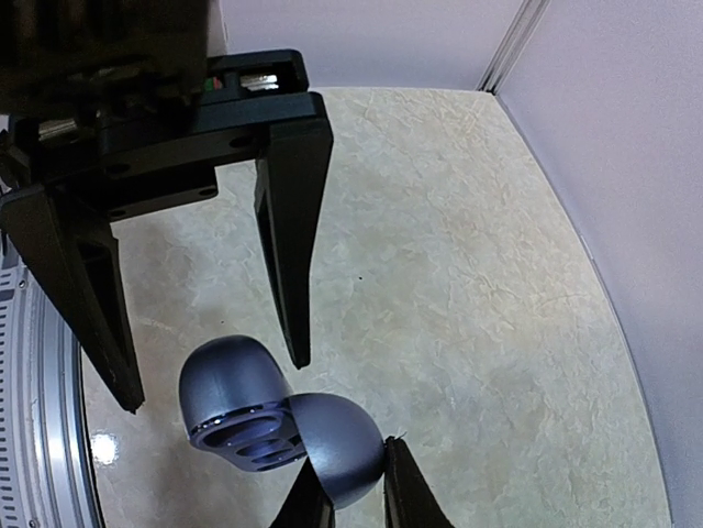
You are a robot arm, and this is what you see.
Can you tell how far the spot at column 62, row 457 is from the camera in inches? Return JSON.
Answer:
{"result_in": 10}
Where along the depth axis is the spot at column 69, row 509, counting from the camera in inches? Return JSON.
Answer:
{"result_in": 10}
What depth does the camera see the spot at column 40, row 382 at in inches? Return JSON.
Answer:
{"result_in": 11}
